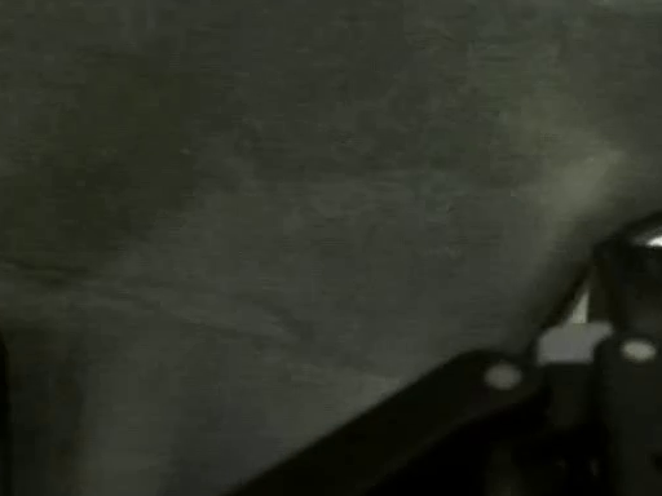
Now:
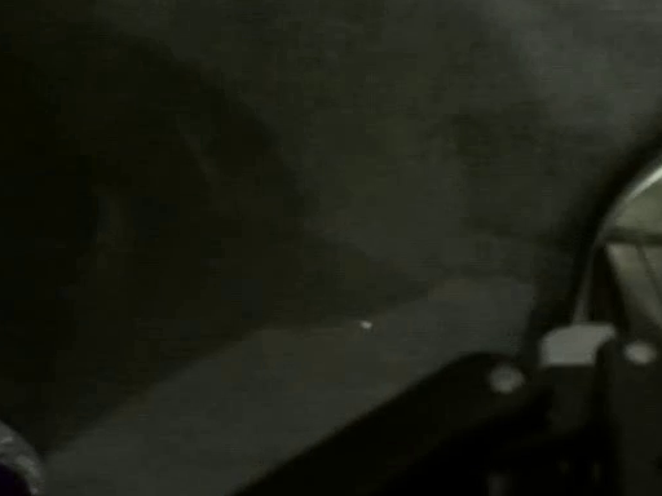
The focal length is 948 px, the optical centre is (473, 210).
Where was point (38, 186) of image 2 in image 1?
out of view
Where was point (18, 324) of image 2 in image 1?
out of view
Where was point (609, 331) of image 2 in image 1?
on the gripper
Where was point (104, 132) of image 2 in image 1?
out of view
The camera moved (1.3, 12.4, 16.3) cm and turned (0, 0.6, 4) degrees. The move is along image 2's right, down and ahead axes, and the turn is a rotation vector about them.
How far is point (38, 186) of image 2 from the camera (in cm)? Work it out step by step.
In image 1: out of view, so can't triangulate
Depth by eye ≈ 16.2 cm
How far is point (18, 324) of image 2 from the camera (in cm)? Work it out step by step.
In image 1: out of view, so can't triangulate
Depth by eye ≈ 18.2 cm
